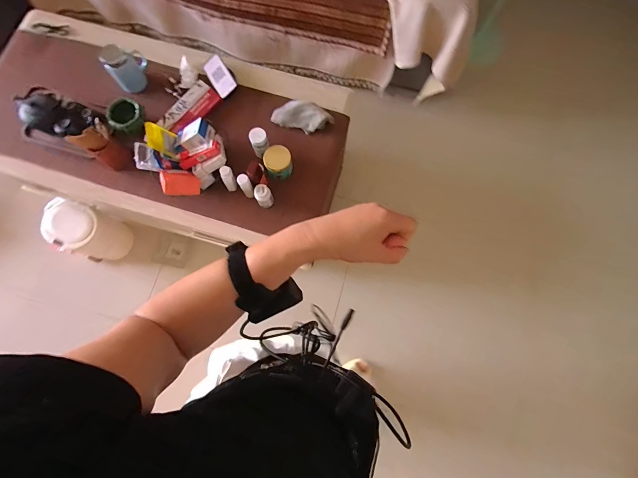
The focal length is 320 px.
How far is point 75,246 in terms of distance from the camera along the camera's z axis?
1.173m

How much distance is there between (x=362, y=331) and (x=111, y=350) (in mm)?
1228

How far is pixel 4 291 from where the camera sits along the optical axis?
4.603 ft

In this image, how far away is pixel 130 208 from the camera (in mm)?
991

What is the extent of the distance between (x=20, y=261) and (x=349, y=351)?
5.023 feet

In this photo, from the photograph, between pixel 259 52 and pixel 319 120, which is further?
pixel 259 52

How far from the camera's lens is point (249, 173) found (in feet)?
2.966

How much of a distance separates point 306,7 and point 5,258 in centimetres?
171.6

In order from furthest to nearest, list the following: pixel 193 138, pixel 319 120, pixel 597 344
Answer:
pixel 597 344 → pixel 319 120 → pixel 193 138

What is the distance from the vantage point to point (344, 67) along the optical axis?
1394 mm

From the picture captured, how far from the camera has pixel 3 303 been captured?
1412 mm

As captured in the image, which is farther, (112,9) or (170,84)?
(112,9)

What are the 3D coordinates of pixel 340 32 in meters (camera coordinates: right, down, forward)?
(0.090, -0.847, 1.292)

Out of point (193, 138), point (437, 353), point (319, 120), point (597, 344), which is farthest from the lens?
point (597, 344)

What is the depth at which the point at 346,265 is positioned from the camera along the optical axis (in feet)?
4.353

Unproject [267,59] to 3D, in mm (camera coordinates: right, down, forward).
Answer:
(-234, -821, 1446)

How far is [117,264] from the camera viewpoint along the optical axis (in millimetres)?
1425

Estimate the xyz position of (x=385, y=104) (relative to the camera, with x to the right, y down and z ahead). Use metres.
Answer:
(0.328, -0.661, 1.552)

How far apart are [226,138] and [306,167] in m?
0.263

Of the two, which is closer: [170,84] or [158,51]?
[170,84]

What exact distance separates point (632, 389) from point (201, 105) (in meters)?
2.038

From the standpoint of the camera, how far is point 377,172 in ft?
5.986

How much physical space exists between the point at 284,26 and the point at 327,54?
21.2 centimetres
